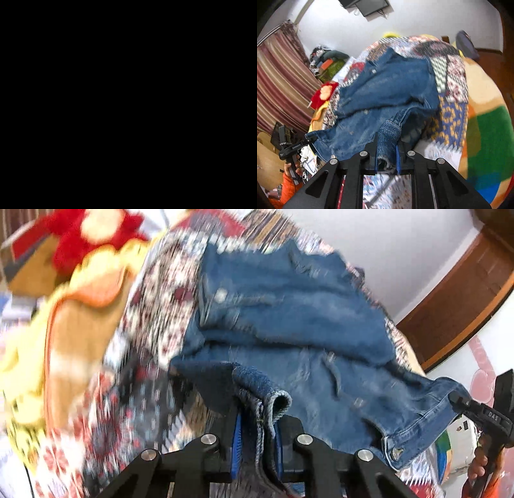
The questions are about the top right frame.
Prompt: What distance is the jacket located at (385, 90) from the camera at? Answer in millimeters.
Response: Looks like 334 millimeters.

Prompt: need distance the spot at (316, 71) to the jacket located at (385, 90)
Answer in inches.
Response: Approximately 68.8 inches.

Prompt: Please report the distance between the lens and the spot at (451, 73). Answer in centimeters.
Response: 26.3 centimeters.

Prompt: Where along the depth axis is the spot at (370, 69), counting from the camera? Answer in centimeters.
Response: Depth: 45.4 centimeters.

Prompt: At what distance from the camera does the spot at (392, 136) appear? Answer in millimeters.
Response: Roughly 104 millimeters from the viewpoint.

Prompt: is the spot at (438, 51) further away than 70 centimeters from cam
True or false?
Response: false

